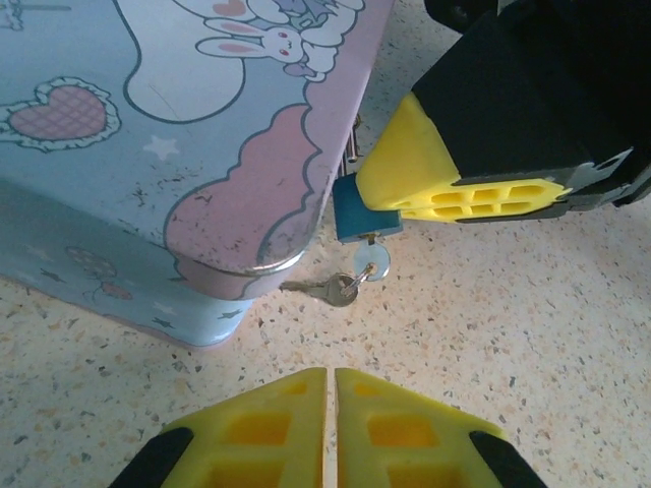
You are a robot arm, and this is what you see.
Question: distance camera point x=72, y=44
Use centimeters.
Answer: 8

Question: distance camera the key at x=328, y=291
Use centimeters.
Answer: 16

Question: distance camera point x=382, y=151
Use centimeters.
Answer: 13

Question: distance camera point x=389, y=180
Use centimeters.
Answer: 13

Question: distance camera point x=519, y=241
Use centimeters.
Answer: 22

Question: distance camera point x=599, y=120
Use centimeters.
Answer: 11

